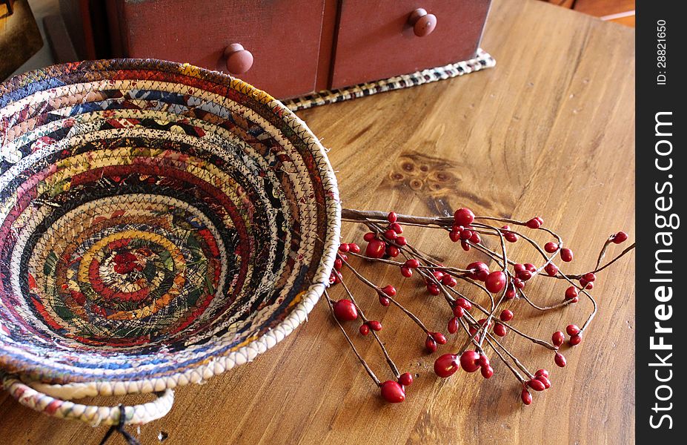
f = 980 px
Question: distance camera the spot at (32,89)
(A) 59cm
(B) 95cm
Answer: A

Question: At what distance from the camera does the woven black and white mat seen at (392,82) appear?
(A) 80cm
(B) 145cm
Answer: A

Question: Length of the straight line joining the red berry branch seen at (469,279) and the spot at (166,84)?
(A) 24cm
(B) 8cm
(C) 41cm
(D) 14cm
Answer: A

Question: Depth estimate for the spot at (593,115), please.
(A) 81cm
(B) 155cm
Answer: A

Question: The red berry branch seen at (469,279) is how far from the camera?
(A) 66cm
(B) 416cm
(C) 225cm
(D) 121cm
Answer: A

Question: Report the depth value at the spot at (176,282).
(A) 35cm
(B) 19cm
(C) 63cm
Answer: C

